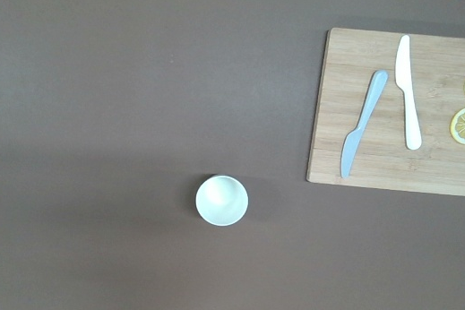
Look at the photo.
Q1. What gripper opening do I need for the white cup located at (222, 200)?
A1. 7.9 centimeters

